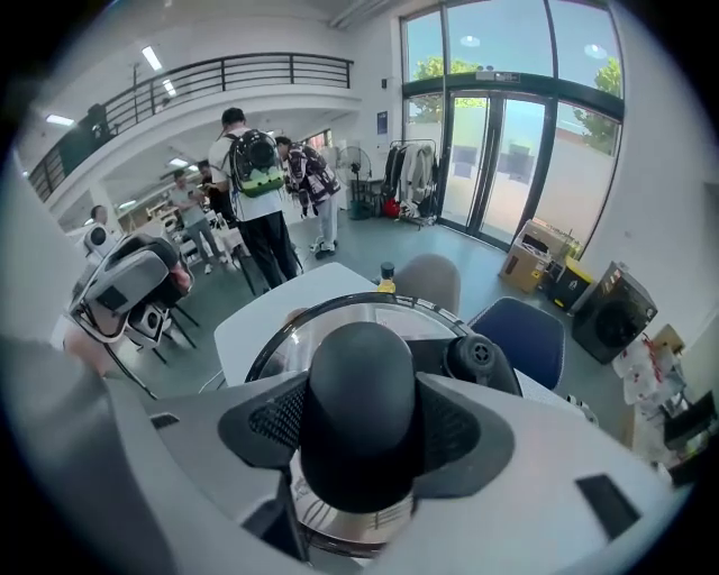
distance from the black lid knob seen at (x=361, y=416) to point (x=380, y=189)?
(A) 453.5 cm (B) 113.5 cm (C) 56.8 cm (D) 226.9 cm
A
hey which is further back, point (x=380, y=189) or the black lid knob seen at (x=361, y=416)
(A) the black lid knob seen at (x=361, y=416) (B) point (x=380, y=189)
B
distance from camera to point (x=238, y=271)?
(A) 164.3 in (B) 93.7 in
B
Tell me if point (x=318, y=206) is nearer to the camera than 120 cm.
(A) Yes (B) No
B
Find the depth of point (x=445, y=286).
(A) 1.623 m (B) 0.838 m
B
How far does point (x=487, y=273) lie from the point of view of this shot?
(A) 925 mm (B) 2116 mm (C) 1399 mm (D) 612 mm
B
